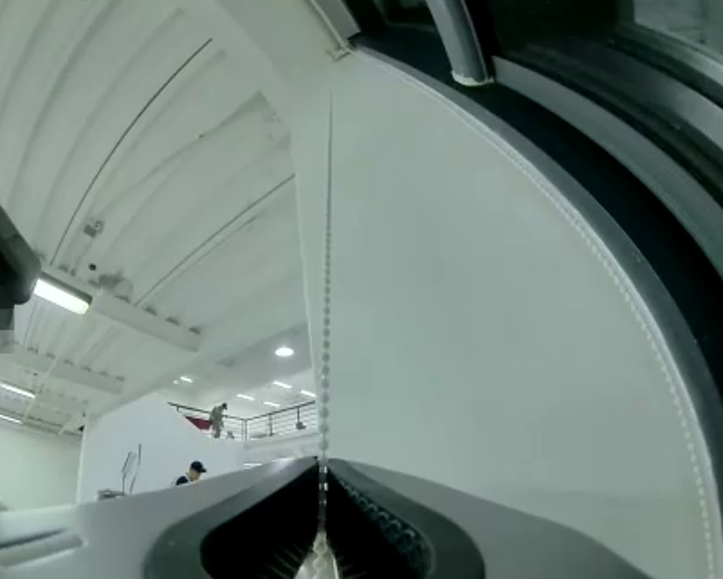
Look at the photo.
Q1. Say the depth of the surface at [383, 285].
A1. approximately 0.224 m

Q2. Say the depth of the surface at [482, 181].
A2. approximately 0.221 m

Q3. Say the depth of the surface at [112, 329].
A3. approximately 1.706 m

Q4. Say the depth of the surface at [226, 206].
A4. approximately 1.280 m

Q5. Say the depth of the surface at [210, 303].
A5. approximately 1.795 m

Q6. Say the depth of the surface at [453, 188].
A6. approximately 0.233 m

